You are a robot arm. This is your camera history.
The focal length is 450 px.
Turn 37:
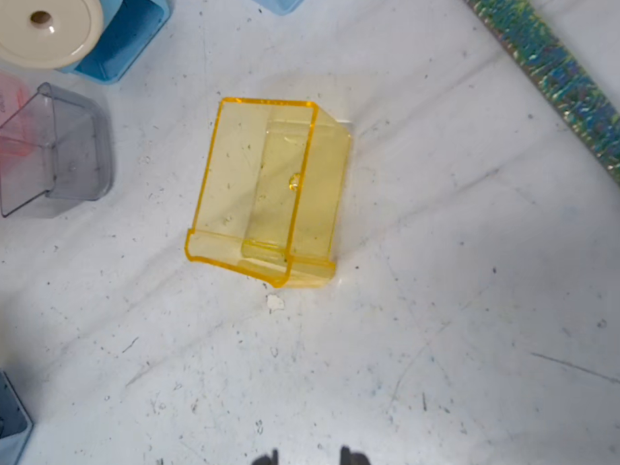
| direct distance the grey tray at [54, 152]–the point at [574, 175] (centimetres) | 22.5 |
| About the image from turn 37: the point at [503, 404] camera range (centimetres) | 14.6 |
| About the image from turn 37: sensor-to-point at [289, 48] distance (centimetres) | 19.5 |
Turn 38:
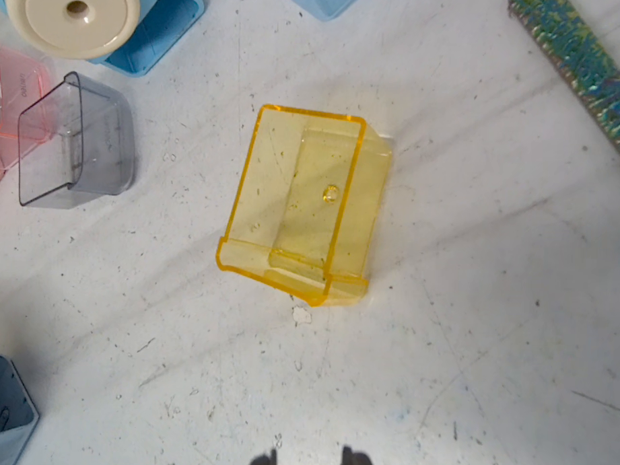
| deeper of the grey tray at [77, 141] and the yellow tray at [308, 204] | grey tray |
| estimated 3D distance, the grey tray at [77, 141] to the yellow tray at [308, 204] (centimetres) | 12.8 |
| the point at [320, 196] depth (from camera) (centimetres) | 18.7 |
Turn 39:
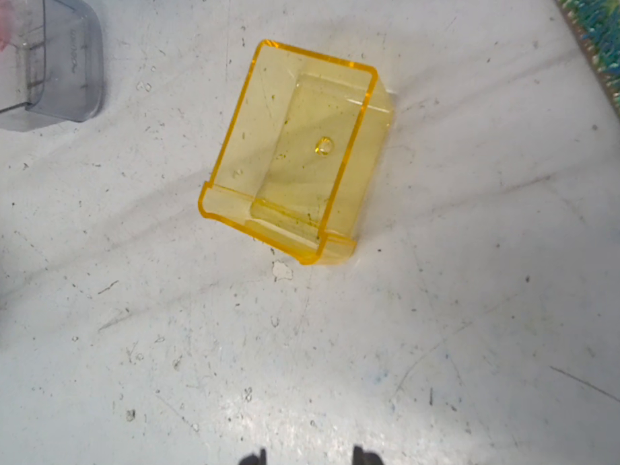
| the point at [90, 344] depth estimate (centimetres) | 21.5 |
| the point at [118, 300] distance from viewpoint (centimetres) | 20.9 |
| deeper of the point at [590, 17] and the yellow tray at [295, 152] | yellow tray at [295, 152] |
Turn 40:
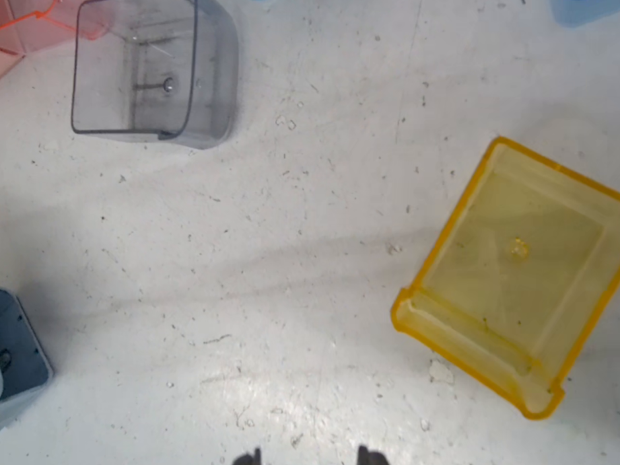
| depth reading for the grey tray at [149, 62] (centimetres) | 20.1 |
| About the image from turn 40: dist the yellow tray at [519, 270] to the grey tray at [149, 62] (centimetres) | 17.2 |
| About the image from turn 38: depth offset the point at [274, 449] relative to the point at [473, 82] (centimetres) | 2.6 |
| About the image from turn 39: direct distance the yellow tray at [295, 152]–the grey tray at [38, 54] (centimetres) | 12.6 |
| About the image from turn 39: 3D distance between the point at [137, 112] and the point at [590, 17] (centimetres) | 18.1 |
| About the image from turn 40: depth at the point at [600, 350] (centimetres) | 14.4 |
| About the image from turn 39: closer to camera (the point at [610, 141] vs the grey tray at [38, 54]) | point at [610, 141] |
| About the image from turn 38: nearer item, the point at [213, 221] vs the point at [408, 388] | point at [408, 388] |
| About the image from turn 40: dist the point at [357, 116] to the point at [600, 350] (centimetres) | 10.9 |
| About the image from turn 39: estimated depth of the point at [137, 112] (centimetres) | 20.9 |
